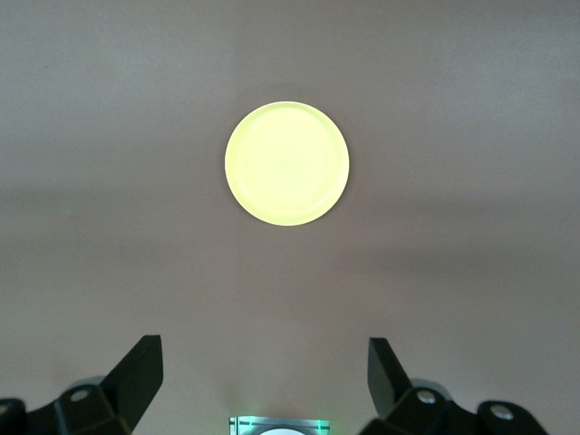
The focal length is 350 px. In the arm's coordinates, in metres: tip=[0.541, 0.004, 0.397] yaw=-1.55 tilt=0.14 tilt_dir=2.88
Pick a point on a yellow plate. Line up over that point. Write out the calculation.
Yellow plate: at (286, 153)
Spot straight below the gripper: (292, 193)
Offset right in the picture ≈ -0.008 m
Offset up in the picture ≈ 0.062 m
Picture right, in the arm's axes = (cos(yaw), sin(yaw)) = (cos(-1.55), sin(-1.55)) = (0.021, -1.000)
Picture up, in the arm's axes = (-sin(yaw), cos(yaw)) = (1.000, 0.021)
Move = offset right * picture right + offset up * picture up = -0.008 * (0.021, -1.000) + 0.062 * (1.000, 0.021) = (0.062, 0.009) m
Target = tip + move = (0.541, 0.004) + (0.062, 0.009) = (0.603, 0.013) m
Length of the move = sqrt(0.062^2 + 0.009^2) = 0.063 m
Lined up before the move (within 0.02 m)? 0.063 >= 0.02, so no
